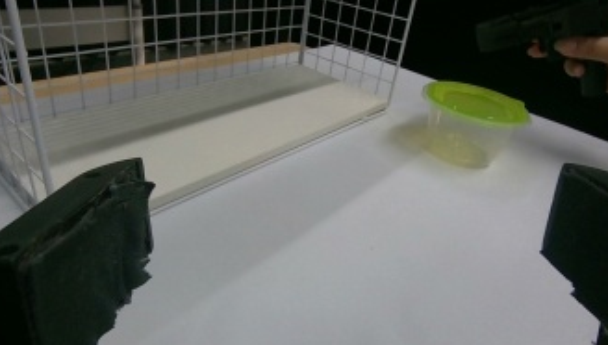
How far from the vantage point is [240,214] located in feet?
0.993

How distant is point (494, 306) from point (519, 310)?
17mm

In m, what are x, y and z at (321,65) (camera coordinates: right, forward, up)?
(0.028, 0.632, 0.169)

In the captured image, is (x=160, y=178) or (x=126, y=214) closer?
(x=126, y=214)

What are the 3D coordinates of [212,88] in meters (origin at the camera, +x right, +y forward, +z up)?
(-0.105, 0.462, 0.097)

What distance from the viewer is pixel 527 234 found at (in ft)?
1.093

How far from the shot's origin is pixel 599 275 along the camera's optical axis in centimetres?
7.5

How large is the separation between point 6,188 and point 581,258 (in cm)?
34.3

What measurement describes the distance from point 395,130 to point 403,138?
1.7 centimetres

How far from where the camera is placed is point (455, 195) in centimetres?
36.8

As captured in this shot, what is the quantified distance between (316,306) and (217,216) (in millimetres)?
103

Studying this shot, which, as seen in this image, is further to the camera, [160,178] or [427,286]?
[160,178]

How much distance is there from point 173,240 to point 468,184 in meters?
0.275

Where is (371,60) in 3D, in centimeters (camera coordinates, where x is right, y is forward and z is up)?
(12.1, 71.2, 20.1)

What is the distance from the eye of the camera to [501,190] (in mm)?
388

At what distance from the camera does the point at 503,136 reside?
384 mm

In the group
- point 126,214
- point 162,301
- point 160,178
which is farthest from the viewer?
point 160,178

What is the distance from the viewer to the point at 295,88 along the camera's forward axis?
1.645ft

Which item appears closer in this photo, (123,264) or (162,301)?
(123,264)

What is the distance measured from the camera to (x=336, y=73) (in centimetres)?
61.7

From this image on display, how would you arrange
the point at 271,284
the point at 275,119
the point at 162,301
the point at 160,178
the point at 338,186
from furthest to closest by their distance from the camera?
the point at 275,119, the point at 338,186, the point at 160,178, the point at 271,284, the point at 162,301

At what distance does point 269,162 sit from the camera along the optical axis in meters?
0.368

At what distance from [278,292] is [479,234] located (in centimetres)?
17.6
